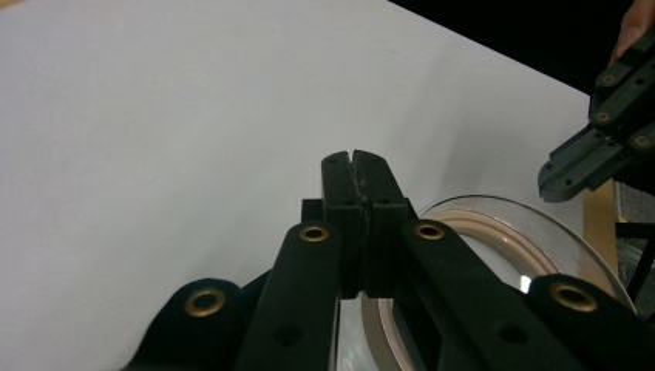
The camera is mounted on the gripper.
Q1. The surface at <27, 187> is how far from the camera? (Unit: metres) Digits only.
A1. 0.20

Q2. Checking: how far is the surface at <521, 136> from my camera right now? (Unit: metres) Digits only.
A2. 0.33

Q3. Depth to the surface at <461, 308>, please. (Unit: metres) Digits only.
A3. 0.05

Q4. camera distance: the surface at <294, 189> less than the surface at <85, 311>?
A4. no

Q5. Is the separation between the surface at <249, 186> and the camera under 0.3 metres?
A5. yes

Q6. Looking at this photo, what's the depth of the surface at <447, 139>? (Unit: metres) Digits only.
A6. 0.30

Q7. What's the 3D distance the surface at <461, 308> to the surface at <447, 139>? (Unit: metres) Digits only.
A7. 0.27

